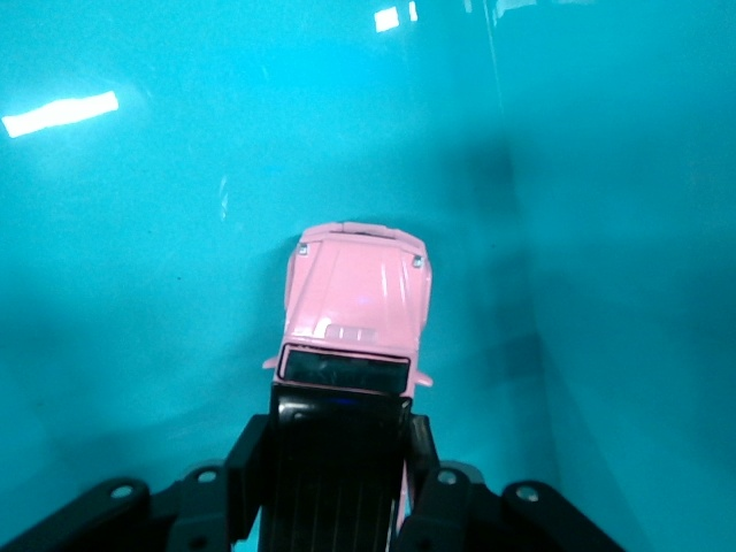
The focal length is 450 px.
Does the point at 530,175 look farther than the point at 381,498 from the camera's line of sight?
Yes

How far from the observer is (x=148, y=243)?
0.167m

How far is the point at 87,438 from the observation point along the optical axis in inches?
7.19

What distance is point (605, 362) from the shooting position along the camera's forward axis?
6.97 inches

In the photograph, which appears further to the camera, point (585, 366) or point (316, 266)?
point (585, 366)

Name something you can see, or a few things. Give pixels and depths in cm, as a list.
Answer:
- pink jeep toy (358, 296): 15.2 cm
- turquoise bin (138, 230): 16.5 cm

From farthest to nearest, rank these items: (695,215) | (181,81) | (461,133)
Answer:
(461,133)
(181,81)
(695,215)

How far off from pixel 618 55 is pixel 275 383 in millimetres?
144

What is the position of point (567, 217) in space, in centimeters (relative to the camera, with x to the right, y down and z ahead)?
(7.6, -2.3, 17.1)

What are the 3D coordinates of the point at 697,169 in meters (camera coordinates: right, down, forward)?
(0.089, -0.029, 0.120)

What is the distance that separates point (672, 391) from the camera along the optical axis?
0.150 m

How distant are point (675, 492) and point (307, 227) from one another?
17.0cm

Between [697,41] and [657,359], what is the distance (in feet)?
0.321

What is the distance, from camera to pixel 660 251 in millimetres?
138

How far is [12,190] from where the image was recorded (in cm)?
15.3

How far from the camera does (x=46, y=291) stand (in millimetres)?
165

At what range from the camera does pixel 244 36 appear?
155 mm

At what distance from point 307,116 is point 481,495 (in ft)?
0.451
